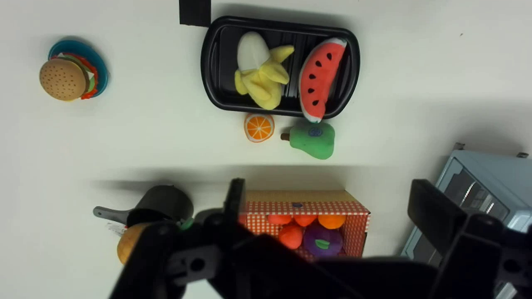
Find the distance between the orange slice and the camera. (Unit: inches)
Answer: 21.1 in
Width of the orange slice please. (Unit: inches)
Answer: 2.1 in
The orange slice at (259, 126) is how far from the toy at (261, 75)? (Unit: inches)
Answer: 3.7 in
